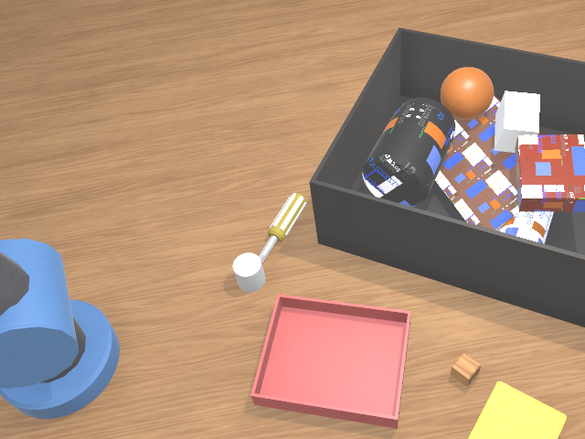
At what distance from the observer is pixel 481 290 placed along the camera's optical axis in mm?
748

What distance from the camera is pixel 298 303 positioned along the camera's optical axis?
2.490 feet

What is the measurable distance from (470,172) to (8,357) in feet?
1.85

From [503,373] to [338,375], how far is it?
0.583ft

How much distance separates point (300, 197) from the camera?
0.85 m

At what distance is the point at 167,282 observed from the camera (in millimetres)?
819

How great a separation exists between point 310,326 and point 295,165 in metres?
0.26

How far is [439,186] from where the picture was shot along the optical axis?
2.820 feet

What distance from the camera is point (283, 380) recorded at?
716 millimetres

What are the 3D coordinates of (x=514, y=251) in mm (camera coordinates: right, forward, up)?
(231, 668, -33)

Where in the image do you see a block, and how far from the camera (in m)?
(515, 119), 0.739 m

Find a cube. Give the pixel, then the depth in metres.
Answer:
[465, 369], 0.678 metres

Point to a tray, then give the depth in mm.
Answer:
(334, 360), 723 mm

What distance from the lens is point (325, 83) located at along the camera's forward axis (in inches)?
40.04

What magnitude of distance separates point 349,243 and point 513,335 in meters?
0.22

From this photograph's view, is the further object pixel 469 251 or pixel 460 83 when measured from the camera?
pixel 460 83

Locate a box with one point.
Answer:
[552, 173]

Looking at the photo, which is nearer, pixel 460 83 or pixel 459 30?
pixel 460 83

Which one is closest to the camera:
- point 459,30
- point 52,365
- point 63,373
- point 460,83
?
point 52,365

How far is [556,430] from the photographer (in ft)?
2.01

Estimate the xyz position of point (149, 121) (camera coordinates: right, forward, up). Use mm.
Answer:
(-223, 1010, 153)
